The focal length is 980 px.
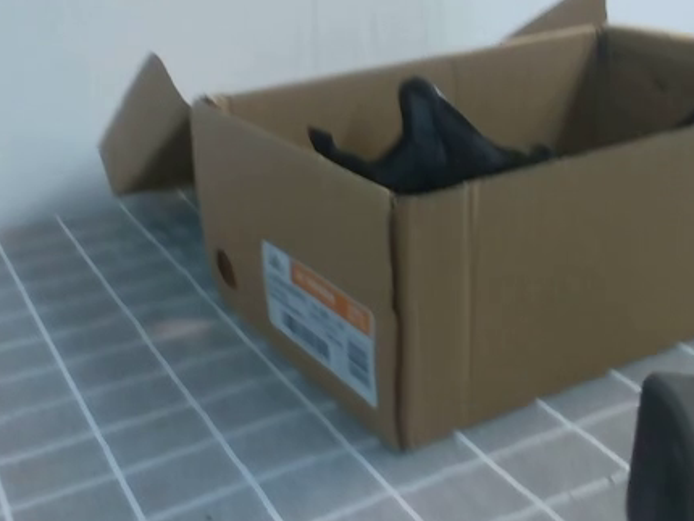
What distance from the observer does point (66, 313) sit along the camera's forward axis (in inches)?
23.43

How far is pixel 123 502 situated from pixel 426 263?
0.166 metres

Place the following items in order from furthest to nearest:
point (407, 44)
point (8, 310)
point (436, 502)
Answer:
point (407, 44) > point (8, 310) > point (436, 502)

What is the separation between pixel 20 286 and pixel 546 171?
0.369 m

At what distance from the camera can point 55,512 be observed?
421 millimetres

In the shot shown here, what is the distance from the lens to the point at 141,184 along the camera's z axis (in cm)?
72.3

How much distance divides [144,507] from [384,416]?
11.1 centimetres

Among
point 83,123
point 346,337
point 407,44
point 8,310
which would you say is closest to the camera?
point 346,337

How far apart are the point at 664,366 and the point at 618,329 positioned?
3.4 centimetres

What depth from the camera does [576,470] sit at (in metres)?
0.427

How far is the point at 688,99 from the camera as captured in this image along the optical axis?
64.3cm

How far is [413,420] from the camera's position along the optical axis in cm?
43.9

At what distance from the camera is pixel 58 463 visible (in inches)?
17.83

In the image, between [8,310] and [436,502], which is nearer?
[436,502]

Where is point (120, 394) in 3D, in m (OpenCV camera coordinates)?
(-0.117, 0.069, 0.505)

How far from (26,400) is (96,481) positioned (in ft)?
0.293

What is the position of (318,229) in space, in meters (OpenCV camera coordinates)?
(-0.013, -0.014, 0.452)

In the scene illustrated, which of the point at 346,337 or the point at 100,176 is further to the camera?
the point at 100,176

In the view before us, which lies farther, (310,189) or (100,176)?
(100,176)

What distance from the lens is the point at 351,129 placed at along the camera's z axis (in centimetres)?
61.3

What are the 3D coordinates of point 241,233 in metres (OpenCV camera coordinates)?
(-0.058, -0.015, 0.538)

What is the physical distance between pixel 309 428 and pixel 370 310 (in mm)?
75

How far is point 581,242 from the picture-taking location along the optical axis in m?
0.454
